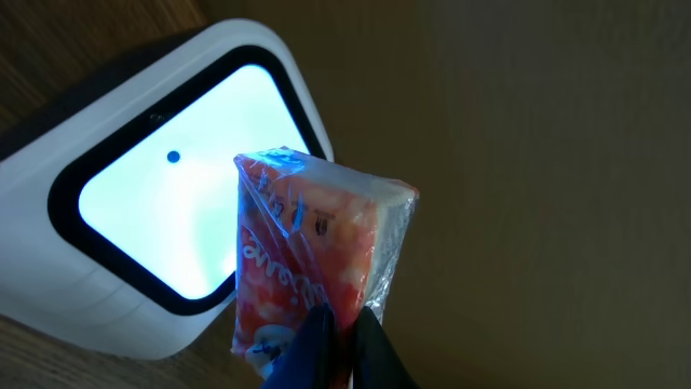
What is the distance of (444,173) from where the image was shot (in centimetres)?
22.4

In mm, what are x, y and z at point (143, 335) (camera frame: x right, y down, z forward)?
(-70, 50, 122)

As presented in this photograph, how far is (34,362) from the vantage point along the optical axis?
144 mm

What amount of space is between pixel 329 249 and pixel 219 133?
0.205 ft

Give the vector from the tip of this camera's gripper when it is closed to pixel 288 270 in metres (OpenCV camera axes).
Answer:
(-0.015, -0.013, 0.002)

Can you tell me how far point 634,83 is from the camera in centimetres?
14.6

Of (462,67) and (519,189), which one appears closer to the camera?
(462,67)

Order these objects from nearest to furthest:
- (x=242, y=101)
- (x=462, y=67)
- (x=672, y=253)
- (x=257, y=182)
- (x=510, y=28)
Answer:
1. (x=257, y=182)
2. (x=242, y=101)
3. (x=510, y=28)
4. (x=462, y=67)
5. (x=672, y=253)

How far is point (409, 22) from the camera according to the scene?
6.53 inches

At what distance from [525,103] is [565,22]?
3.9 centimetres

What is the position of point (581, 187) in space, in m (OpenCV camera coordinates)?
(0.133, -0.003, 0.192)

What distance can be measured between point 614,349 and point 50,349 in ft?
1.257

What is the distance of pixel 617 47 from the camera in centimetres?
13.9

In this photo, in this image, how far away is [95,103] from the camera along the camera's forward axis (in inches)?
3.69

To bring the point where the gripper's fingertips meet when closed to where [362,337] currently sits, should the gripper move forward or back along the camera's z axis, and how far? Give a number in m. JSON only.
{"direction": "back", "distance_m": 0.022}

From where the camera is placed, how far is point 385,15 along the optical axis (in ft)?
0.552

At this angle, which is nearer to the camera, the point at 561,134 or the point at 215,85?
the point at 215,85

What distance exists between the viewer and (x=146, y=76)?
0.326 feet

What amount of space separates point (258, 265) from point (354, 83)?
0.444ft

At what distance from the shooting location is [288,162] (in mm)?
100

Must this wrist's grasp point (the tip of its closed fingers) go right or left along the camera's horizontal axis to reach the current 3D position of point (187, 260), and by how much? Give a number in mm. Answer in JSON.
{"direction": "left", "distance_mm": 55}

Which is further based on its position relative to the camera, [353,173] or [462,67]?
[462,67]

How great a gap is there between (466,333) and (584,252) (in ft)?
0.578

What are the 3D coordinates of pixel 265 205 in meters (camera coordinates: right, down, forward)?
(-0.021, 0.003, 0.094)

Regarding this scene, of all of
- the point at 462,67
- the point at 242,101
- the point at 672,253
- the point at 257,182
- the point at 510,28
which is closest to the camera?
the point at 257,182

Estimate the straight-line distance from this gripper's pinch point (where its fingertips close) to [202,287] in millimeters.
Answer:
65

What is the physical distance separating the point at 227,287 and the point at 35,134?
8.0cm
